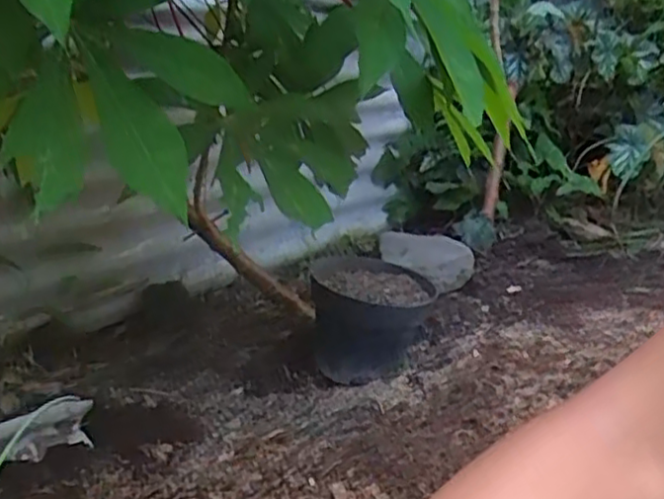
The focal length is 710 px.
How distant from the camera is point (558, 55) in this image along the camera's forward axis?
2015mm

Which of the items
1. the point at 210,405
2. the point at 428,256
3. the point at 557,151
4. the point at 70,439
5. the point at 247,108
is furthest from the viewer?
the point at 557,151

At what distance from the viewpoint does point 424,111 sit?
1.816 m

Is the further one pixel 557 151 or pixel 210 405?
pixel 557 151

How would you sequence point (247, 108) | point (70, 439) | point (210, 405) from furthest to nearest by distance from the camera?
point (210, 405) → point (70, 439) → point (247, 108)

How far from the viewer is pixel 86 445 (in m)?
0.845

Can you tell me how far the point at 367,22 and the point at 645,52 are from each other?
63.58 inches

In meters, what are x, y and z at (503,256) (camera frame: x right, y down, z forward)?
(0.413, 0.017, 1.713)

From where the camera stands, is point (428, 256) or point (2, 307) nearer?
point (2, 307)

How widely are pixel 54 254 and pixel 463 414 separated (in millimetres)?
769

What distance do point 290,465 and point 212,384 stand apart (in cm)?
26.3

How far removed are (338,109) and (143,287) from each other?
0.576 meters

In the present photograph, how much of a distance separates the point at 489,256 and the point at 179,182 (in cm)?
124.9

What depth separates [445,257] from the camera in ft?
5.058

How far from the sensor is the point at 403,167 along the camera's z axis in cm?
184.1

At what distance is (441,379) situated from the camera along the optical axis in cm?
104.4

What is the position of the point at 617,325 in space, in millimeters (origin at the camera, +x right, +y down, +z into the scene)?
(516, 138, 1288)

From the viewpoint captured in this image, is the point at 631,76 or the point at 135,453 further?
the point at 631,76

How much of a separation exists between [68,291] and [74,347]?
4.70 inches

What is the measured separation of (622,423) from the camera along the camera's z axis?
0.310m

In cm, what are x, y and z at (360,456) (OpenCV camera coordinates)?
(3.3, 24.1, 82.8)

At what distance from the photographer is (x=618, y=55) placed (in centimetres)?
190.4

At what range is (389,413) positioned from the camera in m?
0.960
